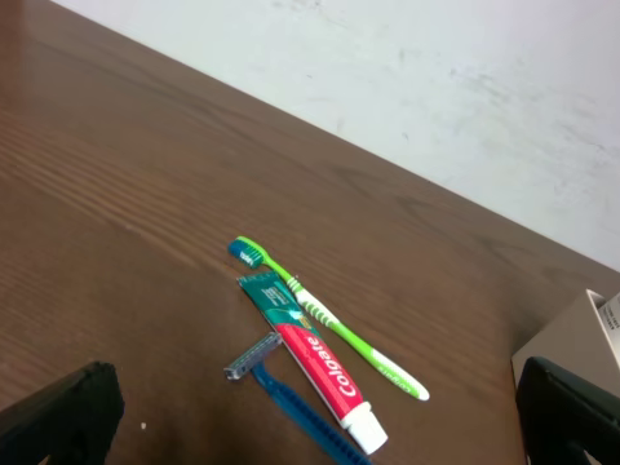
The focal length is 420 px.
- distance camera to the spot at (590,314) (centimeters): 29.6
- the spot at (567,404) depth estimate (centimeters): 7.4
- the spot at (399,275) camera depth (centimeters): 40.0
- the spot at (102,384) depth (from camera) (centimeters): 9.4
- far object the spot at (619,353) vs the spot at (612,66): spot at (612,66)
